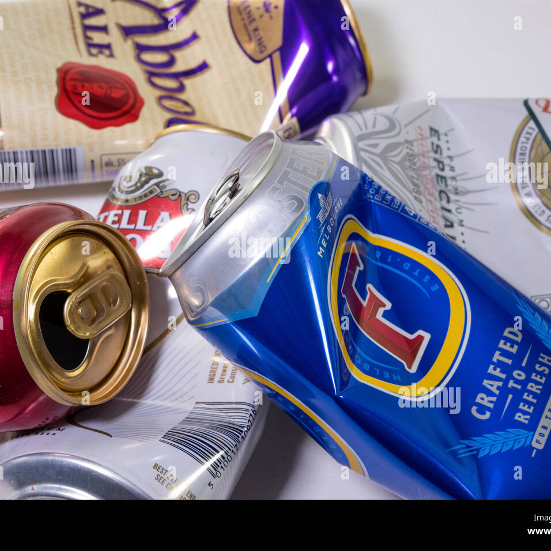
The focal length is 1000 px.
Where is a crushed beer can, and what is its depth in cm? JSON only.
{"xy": [143, 428], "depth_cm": 31.1}
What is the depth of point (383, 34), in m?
0.463
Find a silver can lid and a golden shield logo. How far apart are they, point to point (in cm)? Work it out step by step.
Silver can lid: at (226, 196), depth ≈ 28.3 cm
Golden shield logo: at (395, 313), depth ≈ 28.8 cm
Offset in the image plane ≈ 5.9 cm
Depth offset = 28.8 − 28.3 = 0.5 cm
Distance = √(offset in the image plane² + depth offset²) = √(5.9² + 0.5²) = 5.9 cm
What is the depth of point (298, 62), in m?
0.391
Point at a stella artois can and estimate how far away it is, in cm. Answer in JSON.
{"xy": [169, 187], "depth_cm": 34.6}
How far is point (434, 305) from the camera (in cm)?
28.9
